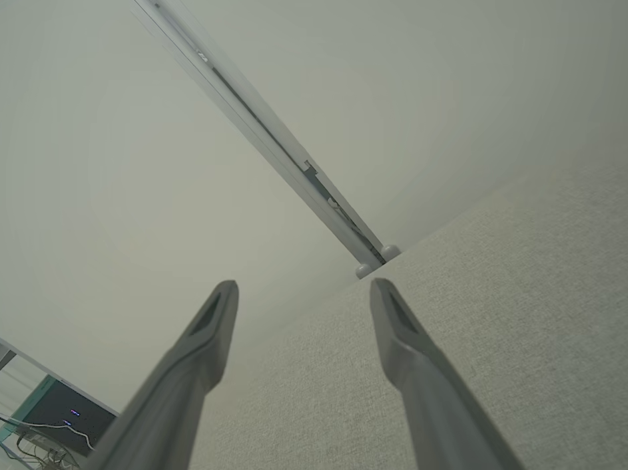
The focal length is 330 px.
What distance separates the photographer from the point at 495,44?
0.58 metres

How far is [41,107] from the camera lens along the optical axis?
64.2cm

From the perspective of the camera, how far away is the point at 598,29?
1.853 ft

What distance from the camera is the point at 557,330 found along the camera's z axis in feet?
0.74

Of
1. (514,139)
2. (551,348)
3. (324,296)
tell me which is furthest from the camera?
(324,296)

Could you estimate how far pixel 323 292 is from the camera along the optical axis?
809 mm

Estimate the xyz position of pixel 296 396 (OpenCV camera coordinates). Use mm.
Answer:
(-19, 177, 347)

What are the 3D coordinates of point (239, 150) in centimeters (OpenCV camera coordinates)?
(-15.2, -17.1, 67.4)

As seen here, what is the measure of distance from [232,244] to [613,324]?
67.7 cm

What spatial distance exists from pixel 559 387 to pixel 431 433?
191 mm

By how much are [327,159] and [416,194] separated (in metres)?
0.20

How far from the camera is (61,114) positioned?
2.128ft

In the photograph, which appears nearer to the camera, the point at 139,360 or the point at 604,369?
the point at 604,369

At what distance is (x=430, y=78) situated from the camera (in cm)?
61.2

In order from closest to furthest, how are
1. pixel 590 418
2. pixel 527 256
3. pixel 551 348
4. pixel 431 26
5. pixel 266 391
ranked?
pixel 590 418, pixel 551 348, pixel 527 256, pixel 266 391, pixel 431 26

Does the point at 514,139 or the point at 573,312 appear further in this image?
the point at 514,139

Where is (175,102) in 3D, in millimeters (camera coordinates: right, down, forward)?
(-267, -254, 638)

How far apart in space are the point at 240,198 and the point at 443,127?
16.93 inches

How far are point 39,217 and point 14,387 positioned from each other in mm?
2503

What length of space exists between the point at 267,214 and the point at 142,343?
1.837 feet

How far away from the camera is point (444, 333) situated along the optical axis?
0.934 feet

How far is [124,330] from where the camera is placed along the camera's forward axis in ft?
2.91

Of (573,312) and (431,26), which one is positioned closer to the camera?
(573,312)
